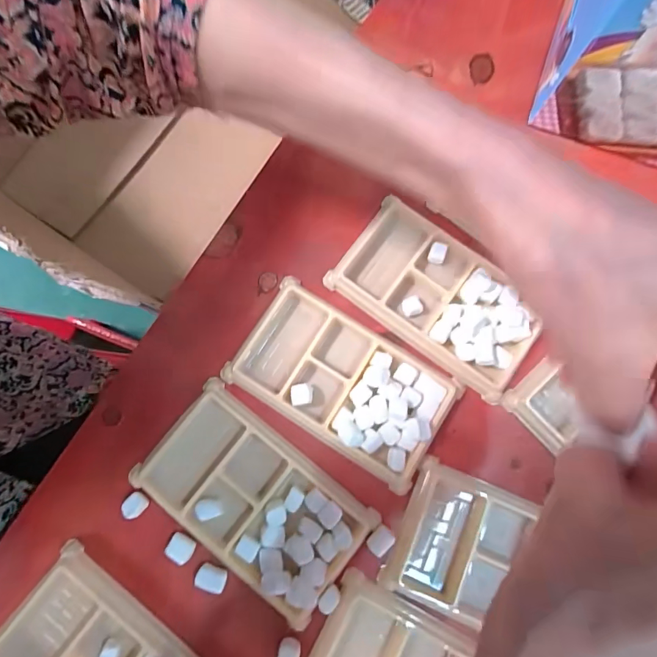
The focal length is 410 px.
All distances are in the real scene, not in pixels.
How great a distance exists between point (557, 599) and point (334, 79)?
18.0 cm

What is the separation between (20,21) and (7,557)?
288 millimetres

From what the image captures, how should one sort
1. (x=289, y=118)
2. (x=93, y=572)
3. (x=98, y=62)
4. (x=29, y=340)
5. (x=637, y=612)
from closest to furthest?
(x=637, y=612), (x=289, y=118), (x=98, y=62), (x=93, y=572), (x=29, y=340)

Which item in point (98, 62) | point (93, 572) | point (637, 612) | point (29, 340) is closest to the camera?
point (637, 612)

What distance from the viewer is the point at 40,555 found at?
0.248 meters

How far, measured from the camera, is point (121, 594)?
240 millimetres

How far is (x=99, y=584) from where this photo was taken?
239 mm

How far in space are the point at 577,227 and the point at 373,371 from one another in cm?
15.7

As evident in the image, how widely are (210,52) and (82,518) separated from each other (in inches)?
10.52

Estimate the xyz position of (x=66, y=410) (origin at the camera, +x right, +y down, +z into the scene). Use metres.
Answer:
(-0.236, 0.073, 0.365)

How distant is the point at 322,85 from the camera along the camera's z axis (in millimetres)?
154

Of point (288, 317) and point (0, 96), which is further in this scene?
point (288, 317)

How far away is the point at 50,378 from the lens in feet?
1.251

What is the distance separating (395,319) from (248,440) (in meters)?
0.122

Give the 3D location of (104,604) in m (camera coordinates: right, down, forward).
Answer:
(-0.128, 0.158, 0.234)

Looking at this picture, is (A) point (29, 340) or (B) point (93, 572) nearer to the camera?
(B) point (93, 572)

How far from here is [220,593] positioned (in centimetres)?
24.4

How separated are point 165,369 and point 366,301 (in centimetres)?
14.0

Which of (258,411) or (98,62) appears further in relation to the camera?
(258,411)

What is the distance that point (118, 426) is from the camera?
26.1 cm

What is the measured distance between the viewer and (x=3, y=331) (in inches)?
14.93

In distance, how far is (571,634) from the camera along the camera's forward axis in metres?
0.108

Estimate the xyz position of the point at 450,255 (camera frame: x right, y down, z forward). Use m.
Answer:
(0.084, -0.051, 0.285)
